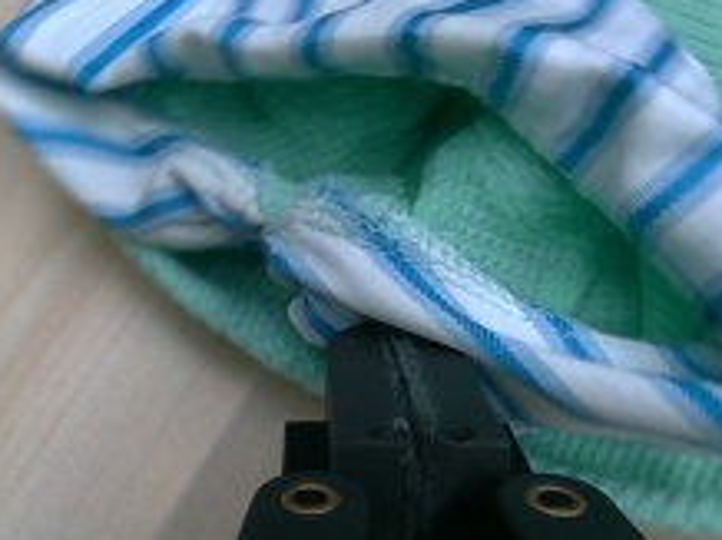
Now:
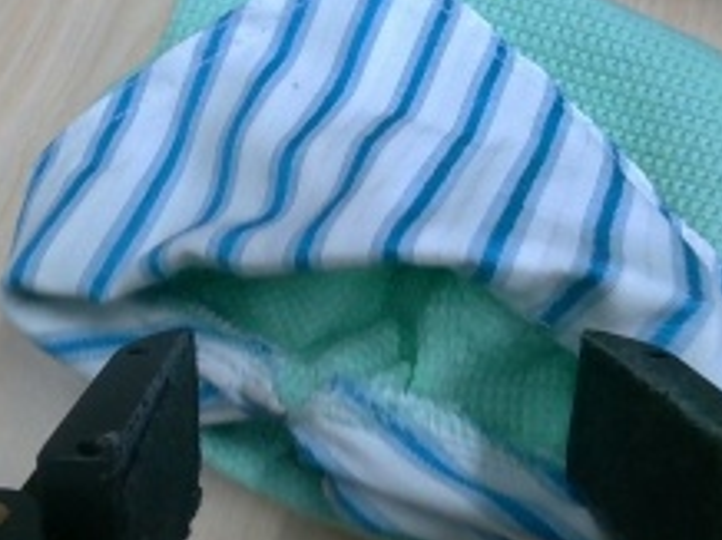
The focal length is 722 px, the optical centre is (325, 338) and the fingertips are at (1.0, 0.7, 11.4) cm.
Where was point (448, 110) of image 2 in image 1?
out of view
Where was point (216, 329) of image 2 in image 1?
[209, 143]
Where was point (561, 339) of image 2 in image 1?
[583, 184]
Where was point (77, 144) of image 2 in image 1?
out of view
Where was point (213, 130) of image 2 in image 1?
out of view
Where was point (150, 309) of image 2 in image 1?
[143, 121]
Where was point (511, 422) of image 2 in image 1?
[517, 279]
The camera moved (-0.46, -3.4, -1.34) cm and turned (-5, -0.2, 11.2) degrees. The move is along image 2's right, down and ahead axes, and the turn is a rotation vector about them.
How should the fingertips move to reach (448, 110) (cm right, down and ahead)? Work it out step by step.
In image 1: out of view, so can't triangulate
Depth ≈ 10.9 cm
Right of the camera = (x - centre x) × depth / focal length = (448 - 325) × 10.9 / 722 = 1.9 cm
Down from the camera = (y - centre y) × depth / focal length = (110 - 338) × 10.9 / 722 = -3.4 cm
Offset = (right, down, depth) - fingertips = (1.9, -3.4, 10.9) - (1.0, 0.7, 11.4) = (0.9, -4.1, -0.5) cm
Between the fingers? no
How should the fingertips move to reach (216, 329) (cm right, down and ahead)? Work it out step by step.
In image 1: (209, 143)
Lens distortion: small
Without the rotation = (209, 143) rotated by (5, 0.2, -11.2) degrees = (166, 101)
Parallax in y = 101 - 329 = -228 px
Pixels from centre = 101 - 338 = -237 px
Depth = (focal length × move down - pixels from centre × move ahead) / parallax = (722 × (-3.4) - (-237) × (-1.34)) / (-228) = (-2454.8 - 317.58) / (-228) = -2772.38 / (-228) = 12.2 cm
Right of the camera = (x - centre x) × depth / focal length = (216 - 325) × 12.2 / 722 = -1.8 cm
Down from the camera = (y - centre y) × depth / focal length = (329 - 338) × 12.2 / 722 = -0.2 cm
Offset = (right, down, depth) - fingertips = (-1.8, -0.2, 12.2) - (1.0, 0.7, 11.4) = (-2.8, -0.9, 0.8) cm
Between the fingers? maybe
